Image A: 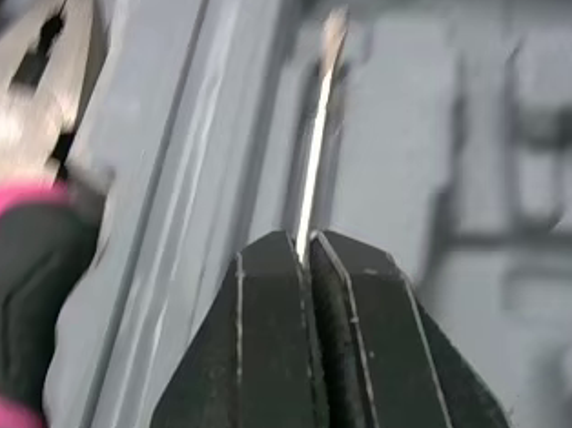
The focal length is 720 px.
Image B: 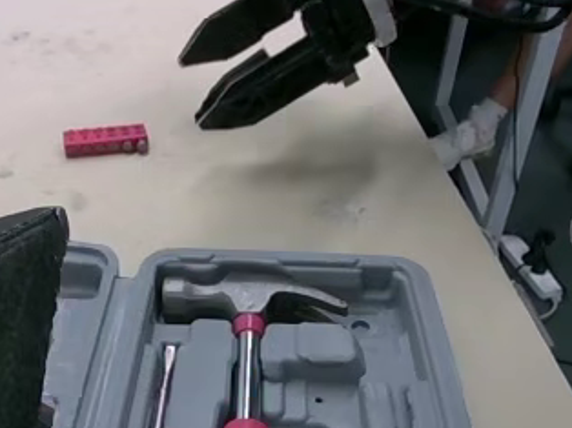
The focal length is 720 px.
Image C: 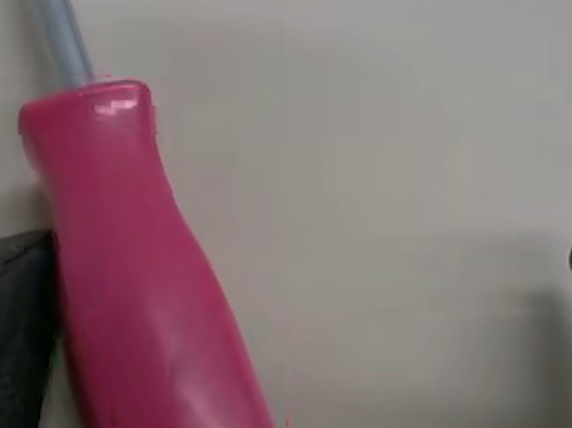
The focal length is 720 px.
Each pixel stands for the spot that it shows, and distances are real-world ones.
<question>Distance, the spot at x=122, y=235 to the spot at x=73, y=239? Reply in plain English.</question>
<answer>Just about 0.7 cm.</answer>
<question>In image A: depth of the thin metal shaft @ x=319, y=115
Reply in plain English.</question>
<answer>About 12.4 cm from the camera.</answer>
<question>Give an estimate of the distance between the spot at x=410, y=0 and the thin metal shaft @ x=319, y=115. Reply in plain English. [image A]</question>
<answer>approx 4.1 cm</answer>
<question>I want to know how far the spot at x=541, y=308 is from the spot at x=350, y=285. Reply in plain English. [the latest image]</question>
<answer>Close to 2.9 cm.</answer>
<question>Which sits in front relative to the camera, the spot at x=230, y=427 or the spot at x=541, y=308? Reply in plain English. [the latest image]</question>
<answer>The spot at x=230, y=427 is nearer.</answer>
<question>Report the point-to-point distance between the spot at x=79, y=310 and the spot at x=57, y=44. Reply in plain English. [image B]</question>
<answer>They're about 31.6 cm apart.</answer>
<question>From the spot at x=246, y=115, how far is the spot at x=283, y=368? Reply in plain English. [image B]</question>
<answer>~16.4 cm</answer>
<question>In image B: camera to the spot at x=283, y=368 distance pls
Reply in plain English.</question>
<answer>The depth is 26.0 cm.</answer>
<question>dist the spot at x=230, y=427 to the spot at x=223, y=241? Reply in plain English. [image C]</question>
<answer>They're about 3.4 cm apart.</answer>
